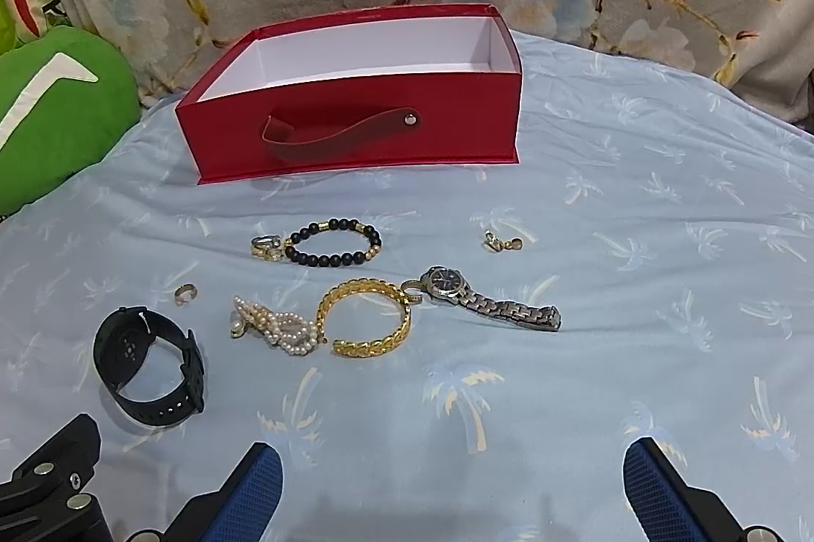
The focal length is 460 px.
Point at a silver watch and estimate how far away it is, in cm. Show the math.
Position in the image: (445, 284)
Edges: (421, 277), (560, 323)
Size in pixels = sqrt((560 - 421)**2 + (323 - 277)**2) = 146 px
True size ~ 9.0 cm
Depth = focal length * true size / size in pixels = 460 * 9.0 / 146 = 28.4 cm
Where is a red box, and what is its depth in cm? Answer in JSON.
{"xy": [397, 83], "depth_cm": 33.5}
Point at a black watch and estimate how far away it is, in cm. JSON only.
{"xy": [124, 337], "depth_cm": 21.8}
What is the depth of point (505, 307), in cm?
26.7
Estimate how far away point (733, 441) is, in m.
0.209
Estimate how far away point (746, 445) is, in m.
0.206
